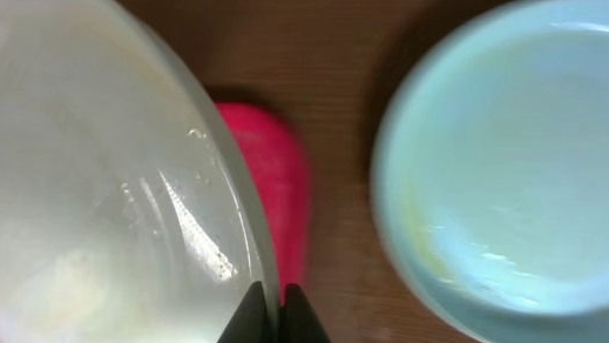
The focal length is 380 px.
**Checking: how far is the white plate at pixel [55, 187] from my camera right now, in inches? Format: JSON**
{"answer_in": 4.9}

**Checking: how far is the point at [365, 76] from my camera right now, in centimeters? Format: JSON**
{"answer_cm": 23.7}

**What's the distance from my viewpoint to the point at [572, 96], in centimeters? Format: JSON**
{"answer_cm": 22.0}

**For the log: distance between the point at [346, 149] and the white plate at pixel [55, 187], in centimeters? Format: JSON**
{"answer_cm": 16.3}

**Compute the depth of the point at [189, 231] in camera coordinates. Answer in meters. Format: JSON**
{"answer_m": 0.111}

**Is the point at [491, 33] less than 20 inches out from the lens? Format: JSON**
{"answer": true}

